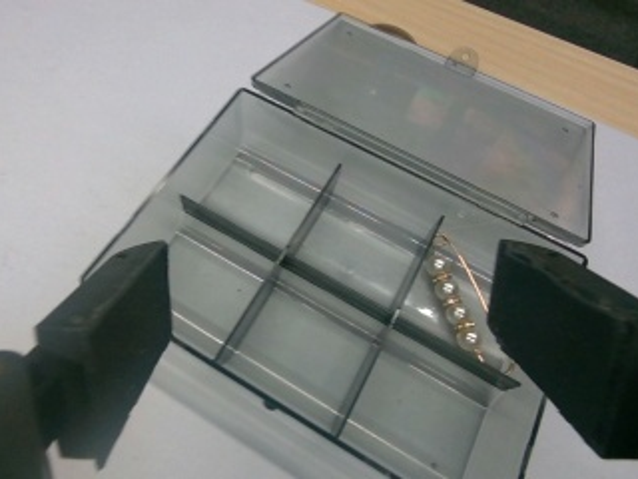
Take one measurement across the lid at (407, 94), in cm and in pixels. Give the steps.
Actual span: about 18.1 cm
Edges: (302, 43), (591, 184)
Span in the image = sqrt((591 - 302)^2 + (184 - 43)^2) = 322 px
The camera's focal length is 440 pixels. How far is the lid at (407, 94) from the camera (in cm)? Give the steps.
Distance from the camera = focal length * actual span / span in the image = 440 * 18.1 / 322 = 24.7 cm
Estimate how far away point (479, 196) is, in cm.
20.1
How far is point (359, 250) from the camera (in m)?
0.23
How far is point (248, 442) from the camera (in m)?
0.19
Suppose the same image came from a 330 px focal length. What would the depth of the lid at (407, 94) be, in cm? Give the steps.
Distance from the camera = focal length * actual span / span in the image = 330 * 18.1 / 322 = 18.5 cm
